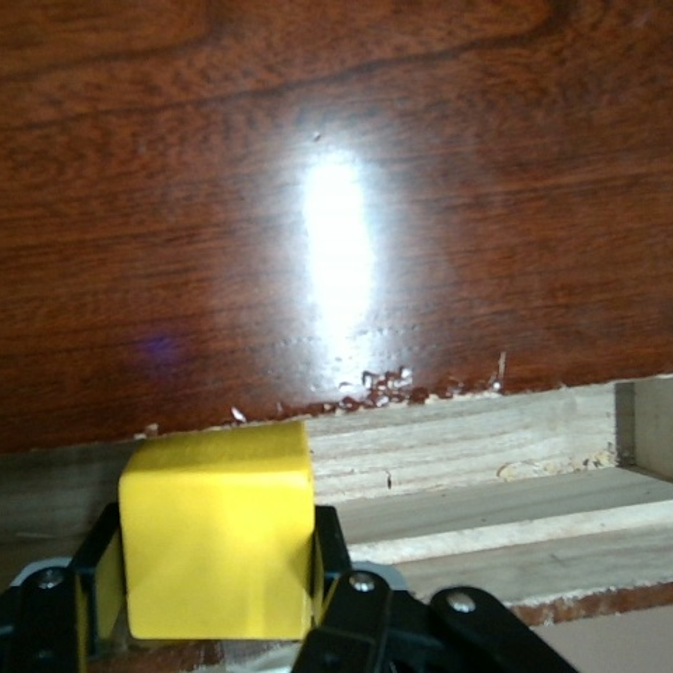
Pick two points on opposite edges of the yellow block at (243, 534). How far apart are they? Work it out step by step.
Actual span ≈ 4.9 cm
Endpoints: (123, 544), (313, 529)
Span in the image = √((313 − 123)² + (544 − 529)²) = 191 px
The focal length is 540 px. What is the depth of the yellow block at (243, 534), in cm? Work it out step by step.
Depth = focal length × actual span / span in the image = 540 × 4.9 / 191 = 13.9 cm
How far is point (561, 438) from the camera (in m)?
0.246
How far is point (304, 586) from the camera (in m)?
0.140
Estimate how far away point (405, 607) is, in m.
0.113
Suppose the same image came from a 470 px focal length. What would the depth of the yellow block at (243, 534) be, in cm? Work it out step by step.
Depth = focal length × actual span / span in the image = 470 × 4.9 / 191 = 12.1 cm
